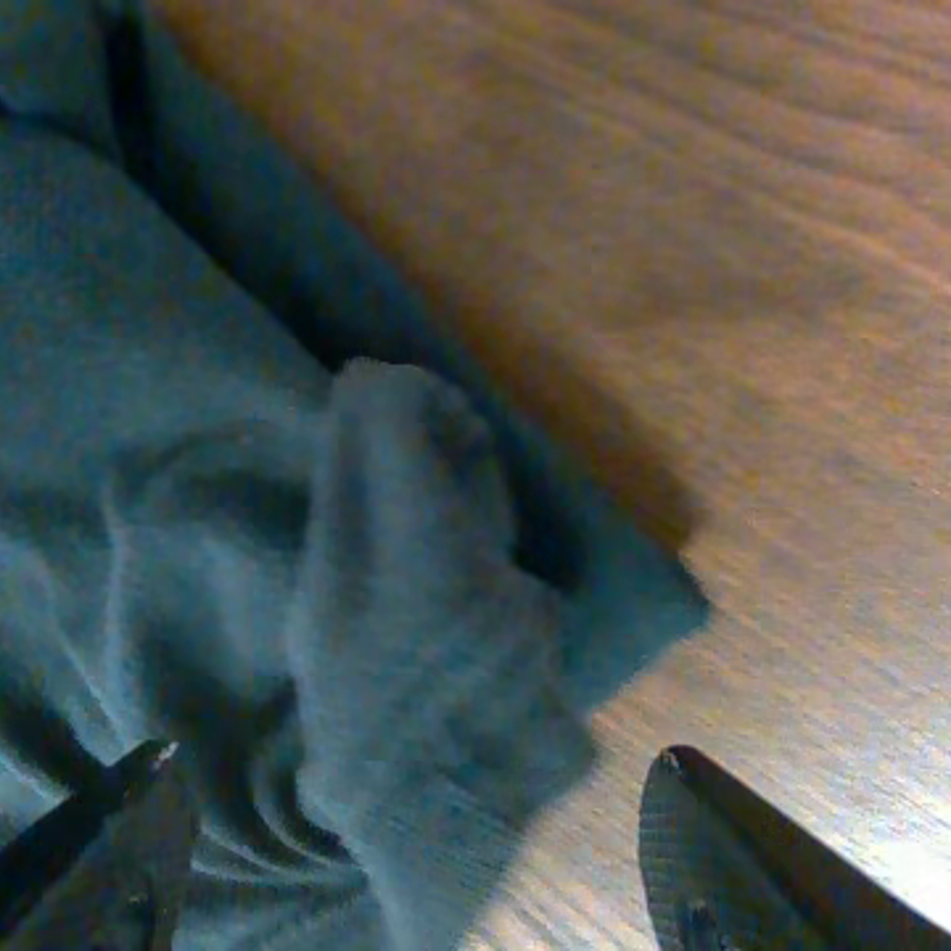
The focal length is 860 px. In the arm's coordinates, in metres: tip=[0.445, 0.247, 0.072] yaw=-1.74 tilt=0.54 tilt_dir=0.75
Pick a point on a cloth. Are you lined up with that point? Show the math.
Cloth: at (143, 497)
Where the gripper would land: (505, 699)
Offset right in the picture ≈ -0.064 m
Offset up in the picture ≈ 0.025 m
Picture right, in the arm's axes = (cos(yaw), sin(yaw)) = (cos(-1.74), sin(-1.74)) = (-0.168, -0.986)
Picture up, in the arm's axes = (-sin(yaw), cos(yaw)) = (0.986, -0.168)
Move = offset right · picture right + offset up · picture up = -0.064 · (-0.168, -0.986) + 0.025 · (0.986, -0.168) = (0.035, 0.059) m
Goal = tip + move = (0.445, 0.247) + (0.035, 0.059) = (0.480, 0.306) m
Distance to move = √(0.035² + 0.059²) = 0.069 m
Lined up (within 0.02 m)? 0.069 ≥ 0.02, so no
